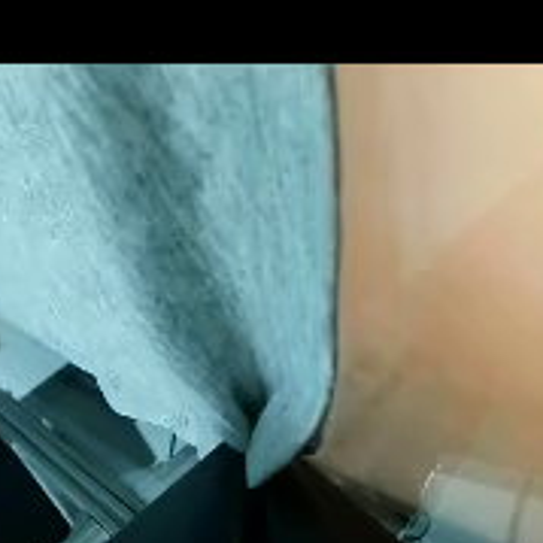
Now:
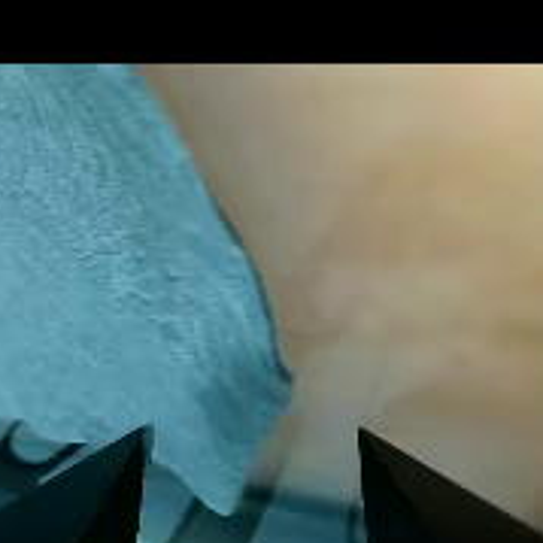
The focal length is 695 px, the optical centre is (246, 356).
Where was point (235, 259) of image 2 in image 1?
moved
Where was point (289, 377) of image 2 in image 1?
moved
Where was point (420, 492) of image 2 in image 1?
on the gripper
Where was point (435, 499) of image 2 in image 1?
on the gripper
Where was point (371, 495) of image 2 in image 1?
on the gripper
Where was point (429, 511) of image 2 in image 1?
on the gripper
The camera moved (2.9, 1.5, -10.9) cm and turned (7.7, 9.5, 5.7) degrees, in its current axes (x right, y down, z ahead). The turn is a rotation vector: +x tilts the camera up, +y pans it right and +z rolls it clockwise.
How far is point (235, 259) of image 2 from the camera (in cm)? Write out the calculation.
Same point in image 1: it moved, so can't triangulate
Depth by eye ≈ 21.1 cm
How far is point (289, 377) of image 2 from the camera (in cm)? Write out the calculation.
Same point in image 1: it moved, so can't triangulate
Depth by eye ≈ 24.1 cm
